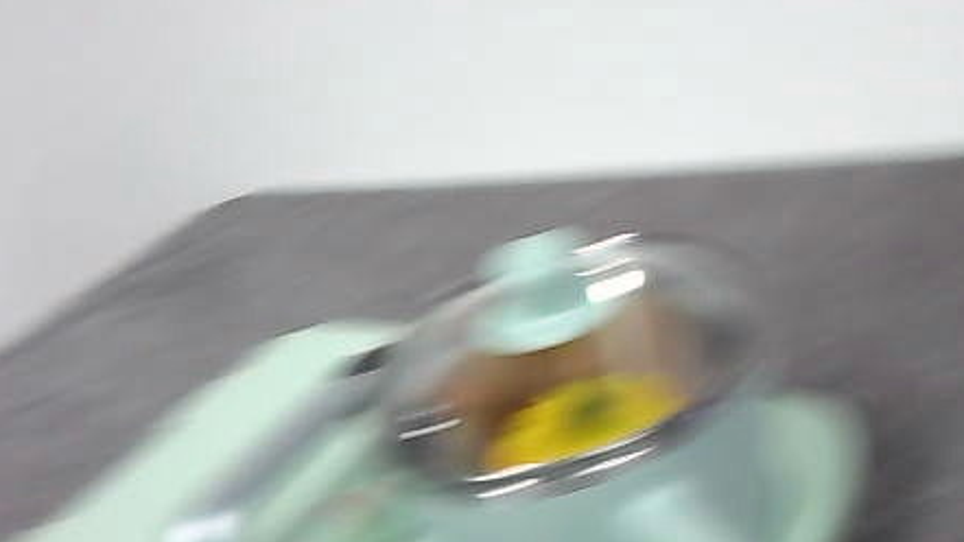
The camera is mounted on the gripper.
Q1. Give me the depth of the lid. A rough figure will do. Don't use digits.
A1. Thirty-seven centimetres

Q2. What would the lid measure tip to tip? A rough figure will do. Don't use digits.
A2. Fifteen centimetres

